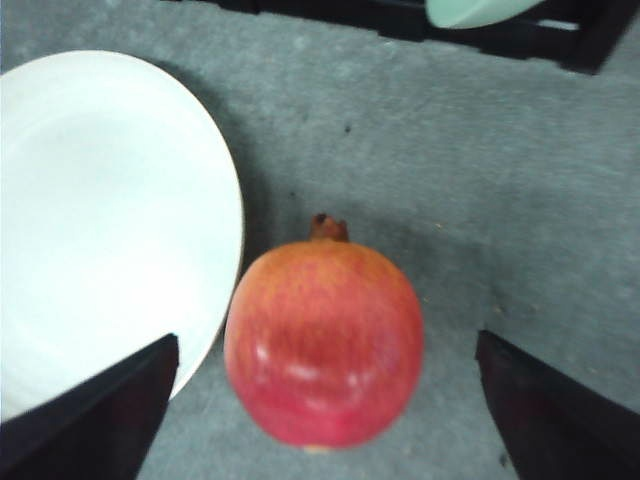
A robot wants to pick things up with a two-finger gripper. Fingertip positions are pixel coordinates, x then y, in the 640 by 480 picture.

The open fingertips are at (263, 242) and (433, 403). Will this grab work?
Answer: Yes

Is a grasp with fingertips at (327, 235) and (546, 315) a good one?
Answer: No

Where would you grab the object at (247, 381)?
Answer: [[297, 223], [358, 456]]

